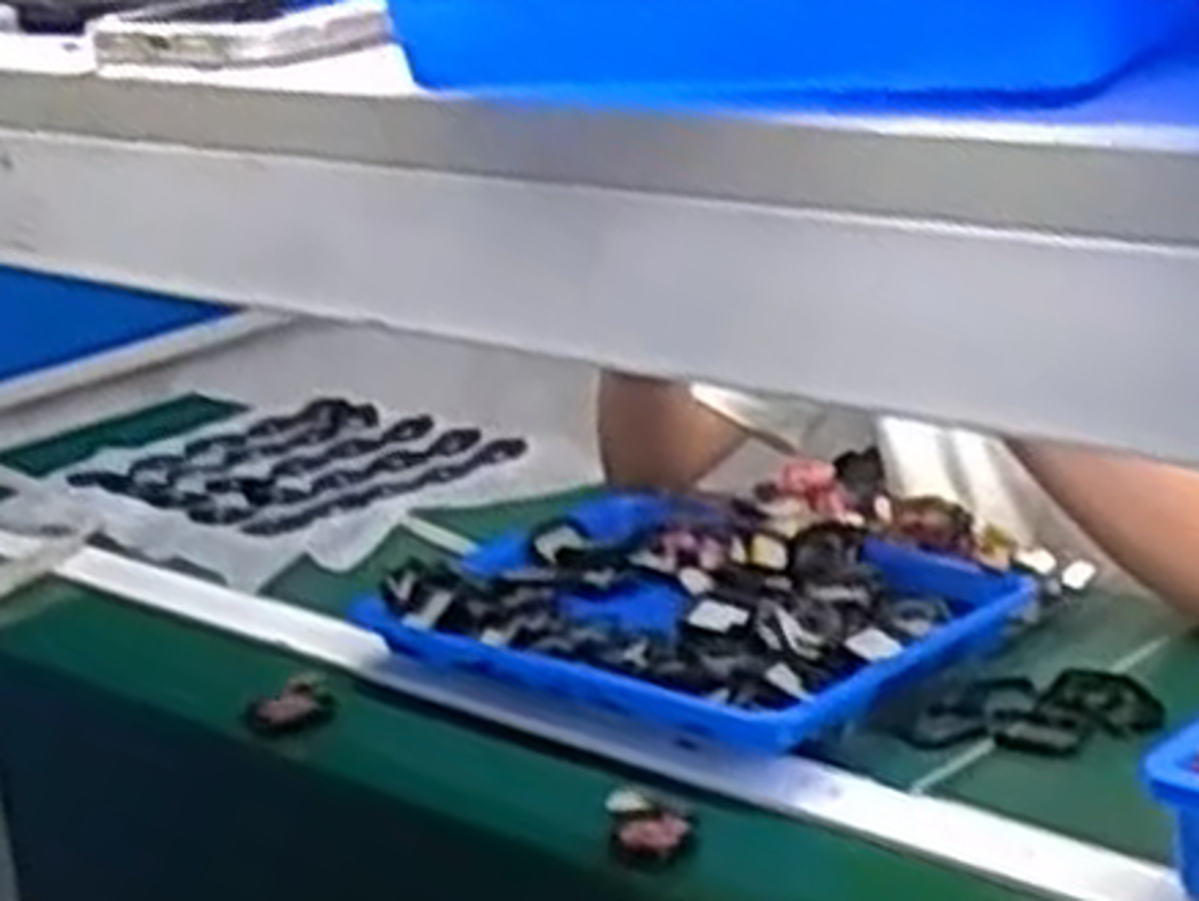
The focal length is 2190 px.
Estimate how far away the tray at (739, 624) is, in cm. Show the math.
Edge pixels: (357, 607), (1040, 607)
True size ≈ 39.3 cm
Size in the image = 1040 - 357 = 683 px
Depth = focal length × true size / size in the image = 2190 × 39.3 / 683 = 126.0 cm
